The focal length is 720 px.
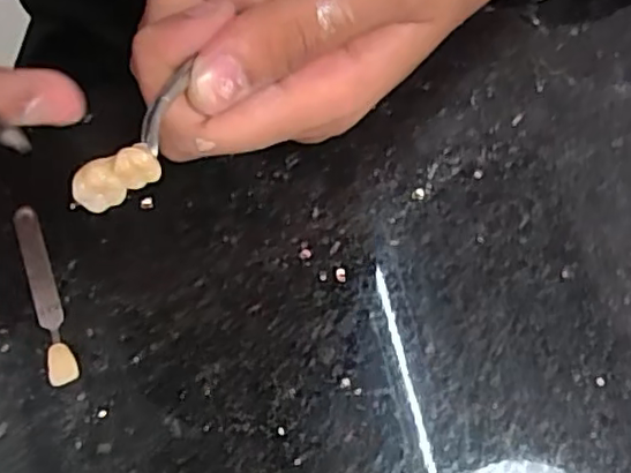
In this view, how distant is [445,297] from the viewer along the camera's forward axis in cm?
21.5

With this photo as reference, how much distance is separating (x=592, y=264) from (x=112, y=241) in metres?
0.147

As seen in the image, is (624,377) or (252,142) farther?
(624,377)

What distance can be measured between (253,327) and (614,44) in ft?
0.509

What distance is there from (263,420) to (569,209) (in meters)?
0.115

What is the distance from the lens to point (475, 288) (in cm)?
21.6

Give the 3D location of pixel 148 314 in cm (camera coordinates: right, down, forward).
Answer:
(-4.9, 2.3, 21.1)

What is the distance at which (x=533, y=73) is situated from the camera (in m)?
0.241

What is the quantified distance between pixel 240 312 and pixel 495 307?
0.250 feet

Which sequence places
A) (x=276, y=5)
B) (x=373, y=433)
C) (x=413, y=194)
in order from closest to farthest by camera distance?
(x=276, y=5), (x=373, y=433), (x=413, y=194)

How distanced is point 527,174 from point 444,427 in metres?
0.084

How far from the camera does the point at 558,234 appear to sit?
222 millimetres

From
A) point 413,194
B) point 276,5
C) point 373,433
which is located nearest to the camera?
point 276,5

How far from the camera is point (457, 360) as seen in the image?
209mm

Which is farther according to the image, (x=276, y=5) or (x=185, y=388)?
(x=185, y=388)

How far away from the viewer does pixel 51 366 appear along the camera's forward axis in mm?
201

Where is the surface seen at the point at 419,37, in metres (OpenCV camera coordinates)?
(0.027, -0.052, 0.187)

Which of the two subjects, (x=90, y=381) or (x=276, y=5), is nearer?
(x=276, y=5)

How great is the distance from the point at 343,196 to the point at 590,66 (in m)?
0.097

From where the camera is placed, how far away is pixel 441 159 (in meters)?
0.230

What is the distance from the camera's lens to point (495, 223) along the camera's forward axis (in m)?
0.222

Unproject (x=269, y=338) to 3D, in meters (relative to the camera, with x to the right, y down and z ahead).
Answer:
(-0.014, 0.030, 0.210)

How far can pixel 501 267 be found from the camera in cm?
21.8
